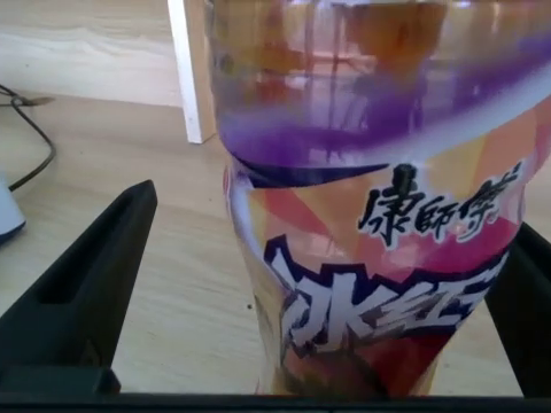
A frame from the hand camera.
Which has the larger distance to the camera, point 39,322 or point 184,273?
point 184,273
Which one's nearer, point 37,184 or point 470,348?
point 470,348
In terms of depth, which comes first from the camera: point 15,283 or point 169,90?
point 15,283
Estimate the distance from the camera to point 124,210. No need to be exact. Spell it out.
four inches
